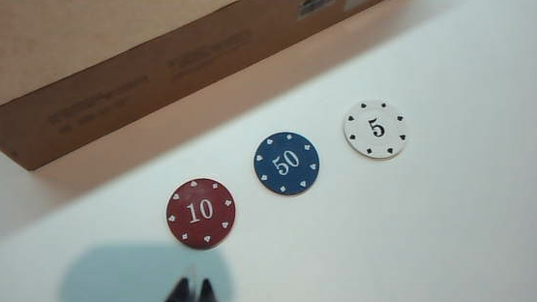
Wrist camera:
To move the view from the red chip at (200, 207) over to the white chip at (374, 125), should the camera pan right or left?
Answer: Right
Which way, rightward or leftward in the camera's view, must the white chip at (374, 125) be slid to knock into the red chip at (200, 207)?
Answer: Leftward
